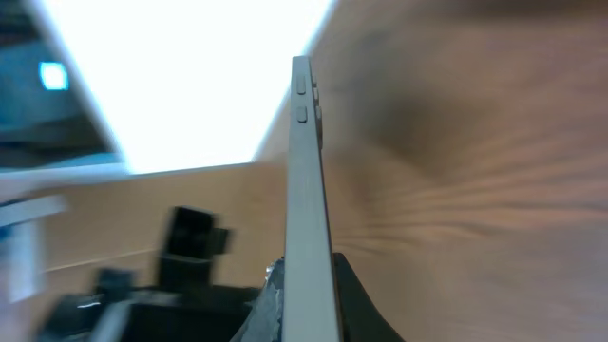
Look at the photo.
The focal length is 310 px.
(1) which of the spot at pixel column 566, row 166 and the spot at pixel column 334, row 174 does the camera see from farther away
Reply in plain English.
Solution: Seen from the camera, of the spot at pixel column 566, row 166 and the spot at pixel column 334, row 174 the further one is the spot at pixel column 334, row 174.
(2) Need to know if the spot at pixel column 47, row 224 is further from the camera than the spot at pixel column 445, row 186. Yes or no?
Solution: yes
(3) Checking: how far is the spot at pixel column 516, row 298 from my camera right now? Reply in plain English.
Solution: The z-distance from the camera to the spot at pixel column 516, row 298 is 234 mm.
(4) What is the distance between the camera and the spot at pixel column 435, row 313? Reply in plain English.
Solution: The spot at pixel column 435, row 313 is at a depth of 314 mm.
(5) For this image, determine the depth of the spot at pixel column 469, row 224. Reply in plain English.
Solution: The spot at pixel column 469, row 224 sits 265 mm from the camera.
